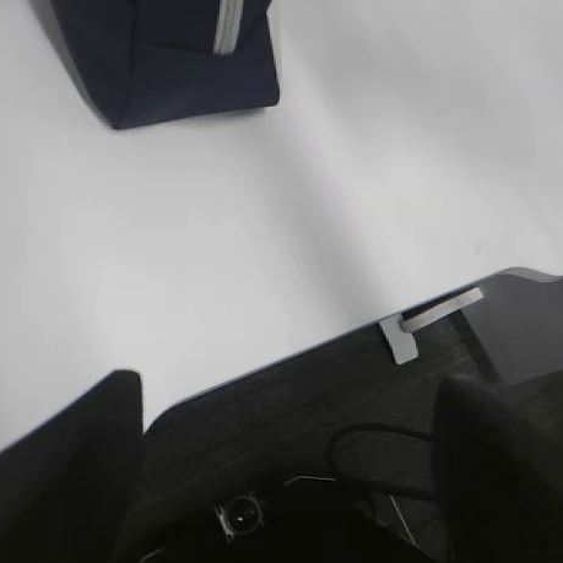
Along its own axes, the gripper should go toward the zipper seen at (225,42) by 42 millimeters to the left and 72 millimeters up.
For the fingertips to be even with the zipper seen at (225,42), the arm must advance 314 millimeters.
